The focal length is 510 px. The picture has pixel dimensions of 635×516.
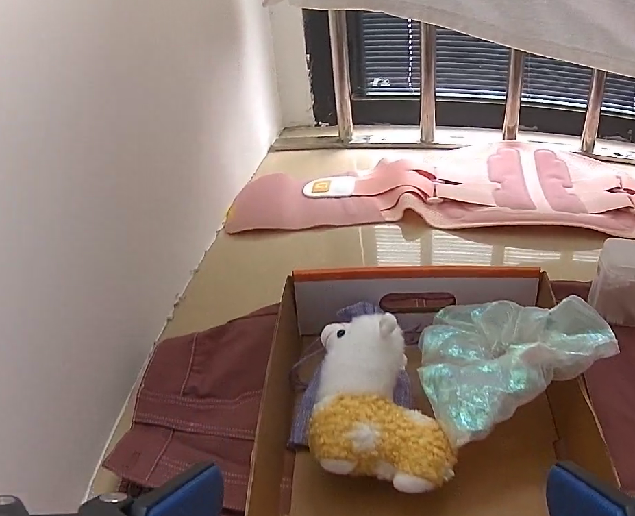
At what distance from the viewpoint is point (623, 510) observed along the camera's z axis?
81 mm

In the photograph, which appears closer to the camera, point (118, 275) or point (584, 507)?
point (584, 507)

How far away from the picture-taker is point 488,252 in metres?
0.567

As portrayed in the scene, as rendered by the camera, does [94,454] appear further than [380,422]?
Yes

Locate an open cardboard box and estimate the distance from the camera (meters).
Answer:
(267, 427), 0.337 meters

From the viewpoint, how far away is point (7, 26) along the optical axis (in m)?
0.284

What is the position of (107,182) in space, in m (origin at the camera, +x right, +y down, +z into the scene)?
(-0.188, -0.072, 0.430)

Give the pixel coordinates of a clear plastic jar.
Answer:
[627, 284]

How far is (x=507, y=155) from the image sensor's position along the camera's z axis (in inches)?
28.55

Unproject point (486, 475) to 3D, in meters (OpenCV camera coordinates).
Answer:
(0.124, 0.159, 0.339)

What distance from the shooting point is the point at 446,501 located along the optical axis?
1.072 feet

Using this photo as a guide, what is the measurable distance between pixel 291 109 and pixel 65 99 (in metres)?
0.588

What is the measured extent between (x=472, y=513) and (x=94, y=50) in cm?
47.7

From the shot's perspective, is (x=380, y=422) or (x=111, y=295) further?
(x=111, y=295)

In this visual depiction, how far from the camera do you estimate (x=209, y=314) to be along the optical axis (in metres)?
0.541

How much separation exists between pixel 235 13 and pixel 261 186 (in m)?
0.260

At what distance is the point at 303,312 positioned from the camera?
1.524 feet

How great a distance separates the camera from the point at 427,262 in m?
0.566

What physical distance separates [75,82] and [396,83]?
0.616 m
